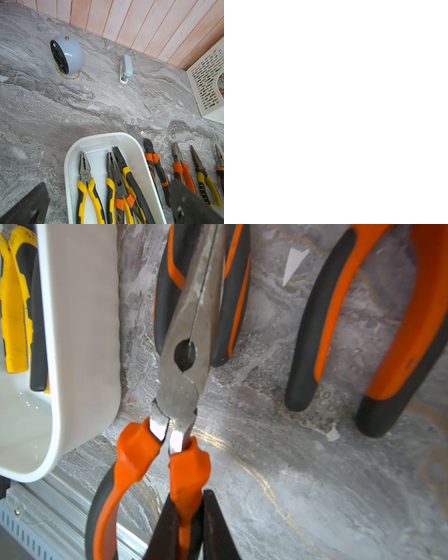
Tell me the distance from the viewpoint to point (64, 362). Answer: 9.4 centimetres
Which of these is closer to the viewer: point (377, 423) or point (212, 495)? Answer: point (212, 495)
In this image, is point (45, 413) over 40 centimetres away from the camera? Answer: no
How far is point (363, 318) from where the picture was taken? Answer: 11.6 centimetres
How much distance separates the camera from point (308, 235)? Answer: 11.5 centimetres
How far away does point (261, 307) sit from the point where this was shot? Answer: 12.5 centimetres
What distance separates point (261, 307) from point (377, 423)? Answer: 8.3 centimetres
